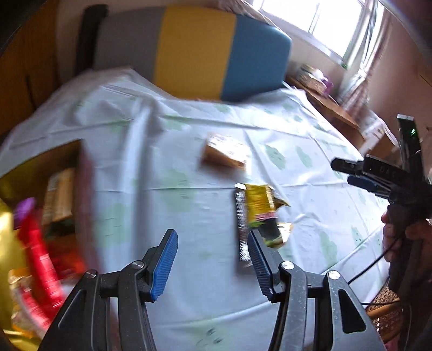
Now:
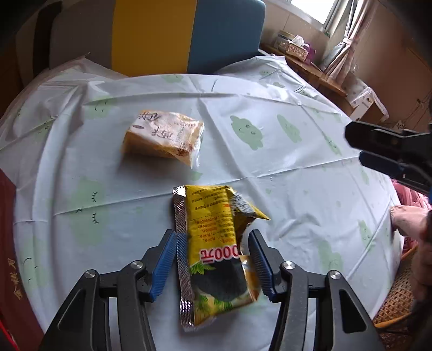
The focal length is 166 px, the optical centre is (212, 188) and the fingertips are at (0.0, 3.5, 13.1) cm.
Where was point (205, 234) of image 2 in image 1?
[258, 207]
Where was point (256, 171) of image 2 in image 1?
[281, 183]
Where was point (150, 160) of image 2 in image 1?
[218, 166]
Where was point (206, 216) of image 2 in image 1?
[258, 198]
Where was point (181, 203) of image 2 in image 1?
[241, 192]
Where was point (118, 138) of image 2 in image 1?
[194, 148]
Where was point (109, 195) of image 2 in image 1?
[192, 182]
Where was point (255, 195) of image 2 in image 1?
[281, 195]
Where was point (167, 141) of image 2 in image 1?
[233, 156]
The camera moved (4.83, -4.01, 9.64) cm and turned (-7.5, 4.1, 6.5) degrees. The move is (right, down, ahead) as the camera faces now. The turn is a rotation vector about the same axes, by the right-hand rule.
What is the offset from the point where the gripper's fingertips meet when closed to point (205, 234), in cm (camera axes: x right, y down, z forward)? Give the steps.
In image 1: (258, 207)
Lens distortion: small
Corrected for the turn = (258, 207) rotated by (7.5, -4.1, -6.5) degrees = (246, 181)
Disparity in y = 181 - 234 = -53 px
Pixels from centre = 181 - 188 = -7 px
Depth = (focal length · move down - pixels from centre · move ahead) / disparity = (166 · (-4.01) - (-7) · 9.64) / (-53) = (-665.66 - (-67.48)) / (-53) = -598.18 / (-53) = 11.3 cm
Right of the camera = (x - centre x) · depth / focal length = (205 - 212) · 11.3 / 166 = -0.5 cm
Down from the camera = (y - centre y) · depth / focal length = (234 - 188) · 11.3 / 166 = 3.1 cm
From the fingertips = (right, down, depth) - fingertips = (-0.5, 3.1, 11.3) - (0.0, 3.5, 13.1) = (-0.5, -0.4, -1.8) cm
Between the fingers? yes
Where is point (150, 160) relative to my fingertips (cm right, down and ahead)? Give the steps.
In image 1: (218, 166)
Lens distortion: too large to triangulate
Estimated depth ≈ 15.8 cm
Right of the camera ≈ -6.2 cm
Down from the camera ≈ -2.8 cm
From the fingertips = (right, down, depth) - fingertips = (-6.2, -2.8, 15.8) - (0.0, 3.5, 13.1) = (-6.2, -6.3, 2.7) cm
Between the fingers? no
